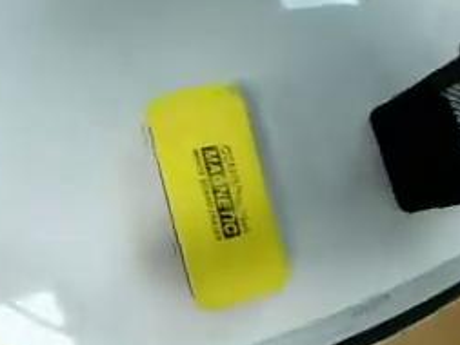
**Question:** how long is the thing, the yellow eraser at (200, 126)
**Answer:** 10.6 cm

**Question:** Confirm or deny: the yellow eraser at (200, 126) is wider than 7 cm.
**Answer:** no

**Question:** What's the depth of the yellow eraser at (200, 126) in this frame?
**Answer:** 18.6 cm

